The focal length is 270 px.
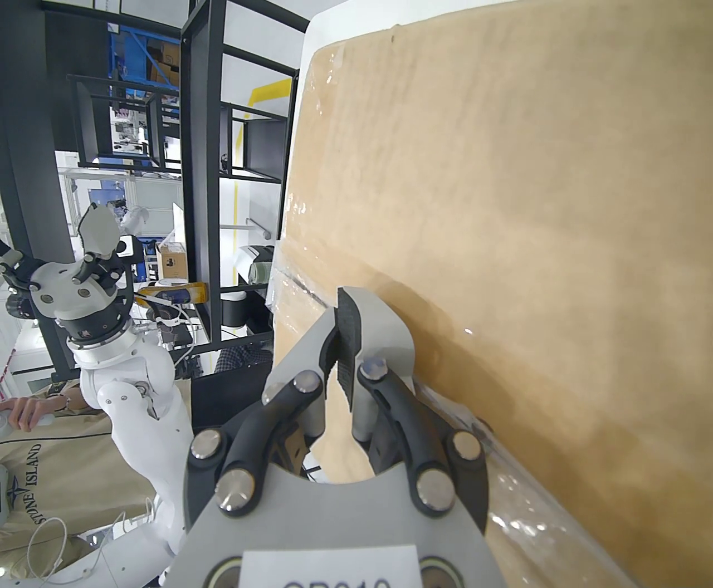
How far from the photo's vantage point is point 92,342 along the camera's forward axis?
11.79 inches

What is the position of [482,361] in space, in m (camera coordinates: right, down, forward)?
(0.044, 0.024, 0.091)

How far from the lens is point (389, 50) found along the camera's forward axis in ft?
0.33

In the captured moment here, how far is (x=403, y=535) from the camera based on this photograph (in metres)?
0.05

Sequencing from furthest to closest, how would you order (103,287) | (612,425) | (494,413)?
1. (103,287)
2. (494,413)
3. (612,425)

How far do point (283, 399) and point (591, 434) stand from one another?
85 millimetres

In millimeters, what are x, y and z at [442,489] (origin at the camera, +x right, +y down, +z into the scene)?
(19, 40, 54)

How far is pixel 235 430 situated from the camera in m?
0.07

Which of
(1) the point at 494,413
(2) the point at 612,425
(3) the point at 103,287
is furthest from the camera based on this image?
(3) the point at 103,287

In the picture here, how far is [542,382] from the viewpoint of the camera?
0.08 meters

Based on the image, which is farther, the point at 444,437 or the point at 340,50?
the point at 340,50

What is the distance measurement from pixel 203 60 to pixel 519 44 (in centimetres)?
68.7

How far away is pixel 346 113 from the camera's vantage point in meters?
0.12

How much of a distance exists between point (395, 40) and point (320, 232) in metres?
0.09

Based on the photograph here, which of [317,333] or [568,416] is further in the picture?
[317,333]

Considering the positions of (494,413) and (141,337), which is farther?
(141,337)

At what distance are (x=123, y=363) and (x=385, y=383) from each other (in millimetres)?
400

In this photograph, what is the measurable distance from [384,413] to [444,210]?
0.229ft

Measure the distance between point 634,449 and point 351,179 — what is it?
13.4 centimetres

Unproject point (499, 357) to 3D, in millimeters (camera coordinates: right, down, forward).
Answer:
(48, 21, 87)

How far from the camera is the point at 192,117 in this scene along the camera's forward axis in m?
0.63

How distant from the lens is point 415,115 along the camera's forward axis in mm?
97

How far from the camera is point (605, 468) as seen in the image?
0.07 m
